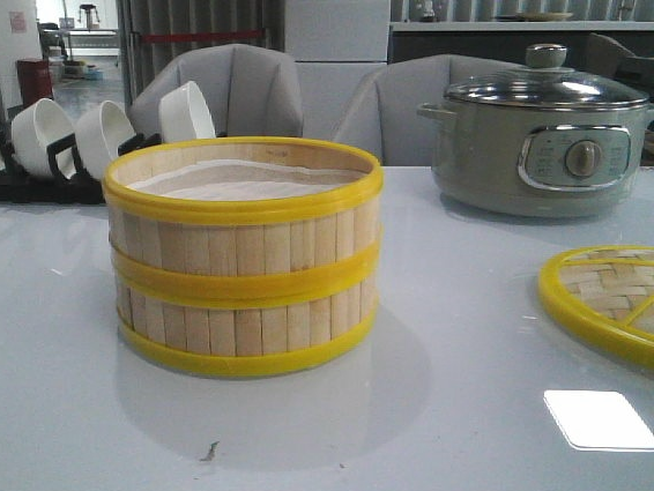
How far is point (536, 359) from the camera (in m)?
0.425
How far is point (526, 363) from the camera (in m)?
0.421
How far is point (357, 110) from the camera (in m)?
1.066
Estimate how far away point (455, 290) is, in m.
0.533
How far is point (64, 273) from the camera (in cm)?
57.5
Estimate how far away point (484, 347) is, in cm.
44.2
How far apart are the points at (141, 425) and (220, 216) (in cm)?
14.1
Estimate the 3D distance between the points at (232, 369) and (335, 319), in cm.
8.2
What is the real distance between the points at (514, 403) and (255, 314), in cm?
18.2
